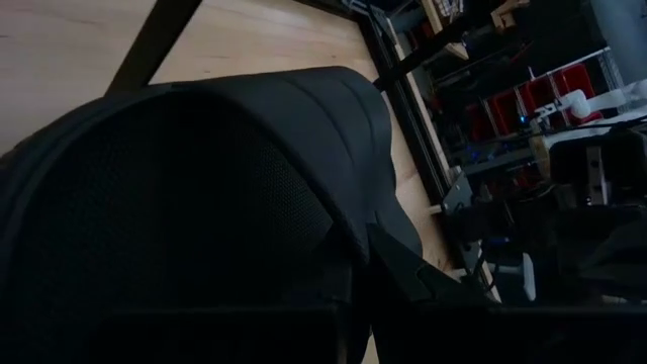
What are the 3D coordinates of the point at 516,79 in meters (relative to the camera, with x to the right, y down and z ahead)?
(1.896, -1.056, 3.232)

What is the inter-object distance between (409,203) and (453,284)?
40.6cm

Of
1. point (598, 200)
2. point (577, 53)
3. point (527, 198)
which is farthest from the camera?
point (577, 53)

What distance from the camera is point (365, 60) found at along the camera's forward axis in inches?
19.51

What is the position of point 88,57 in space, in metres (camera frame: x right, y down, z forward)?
(-0.129, -0.070, 0.175)

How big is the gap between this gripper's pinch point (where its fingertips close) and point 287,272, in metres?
0.026

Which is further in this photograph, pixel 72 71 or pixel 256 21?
pixel 256 21

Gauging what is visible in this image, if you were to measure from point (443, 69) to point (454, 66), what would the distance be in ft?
0.382

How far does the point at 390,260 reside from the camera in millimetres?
77

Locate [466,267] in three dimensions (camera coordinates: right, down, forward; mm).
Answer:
(219, 128, 508)

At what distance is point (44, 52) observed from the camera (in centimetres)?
16.0

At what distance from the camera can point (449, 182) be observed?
0.578m

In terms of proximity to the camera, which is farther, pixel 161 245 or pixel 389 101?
pixel 389 101

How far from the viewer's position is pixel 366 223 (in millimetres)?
99

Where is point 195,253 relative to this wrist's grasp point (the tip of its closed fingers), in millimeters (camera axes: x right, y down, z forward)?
(-57, 5, 7)

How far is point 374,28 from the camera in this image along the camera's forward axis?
0.515 metres

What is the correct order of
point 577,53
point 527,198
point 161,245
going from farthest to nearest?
1. point 577,53
2. point 527,198
3. point 161,245

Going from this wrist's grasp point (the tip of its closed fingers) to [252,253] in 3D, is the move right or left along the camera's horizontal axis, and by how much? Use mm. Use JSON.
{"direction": "left", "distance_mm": 36}

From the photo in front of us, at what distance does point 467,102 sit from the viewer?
3360 mm

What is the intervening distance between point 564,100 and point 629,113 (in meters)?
0.343

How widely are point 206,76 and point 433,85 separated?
362.1cm

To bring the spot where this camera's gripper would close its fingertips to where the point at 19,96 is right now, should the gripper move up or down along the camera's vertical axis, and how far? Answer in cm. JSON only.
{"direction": "up", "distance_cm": 5.9}

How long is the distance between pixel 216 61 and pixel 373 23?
0.353m

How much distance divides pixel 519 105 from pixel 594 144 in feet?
11.216

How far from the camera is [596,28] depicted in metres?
3.099

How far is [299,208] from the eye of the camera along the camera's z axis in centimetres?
11.3

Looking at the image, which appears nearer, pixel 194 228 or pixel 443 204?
pixel 194 228
